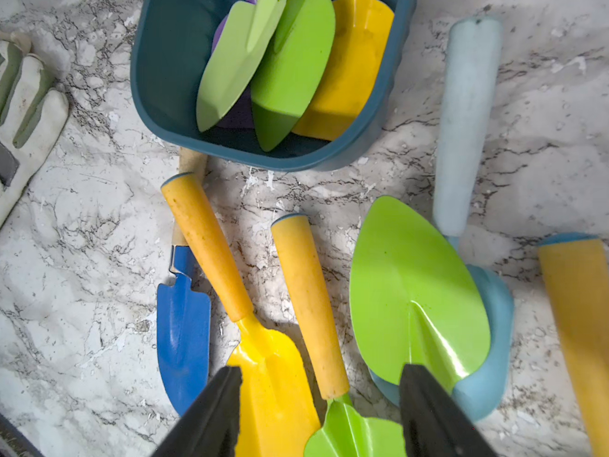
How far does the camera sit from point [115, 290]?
About 28.6 centimeters
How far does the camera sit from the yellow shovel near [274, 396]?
About 21.7 centimeters
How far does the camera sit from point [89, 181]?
About 30.5 centimeters
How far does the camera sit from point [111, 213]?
About 29.1 centimeters
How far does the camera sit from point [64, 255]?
About 31.4 centimeters
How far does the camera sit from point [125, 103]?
About 29.0 centimeters
